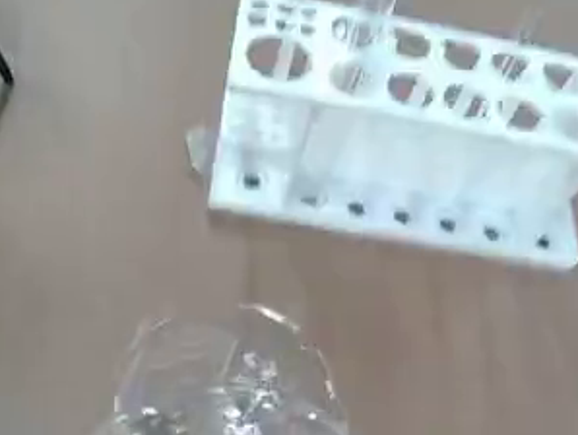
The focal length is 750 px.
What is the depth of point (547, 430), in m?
0.385
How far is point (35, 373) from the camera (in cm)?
35.2
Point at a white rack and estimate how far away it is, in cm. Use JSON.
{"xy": [392, 129], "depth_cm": 36.7}
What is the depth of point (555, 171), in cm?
38.4
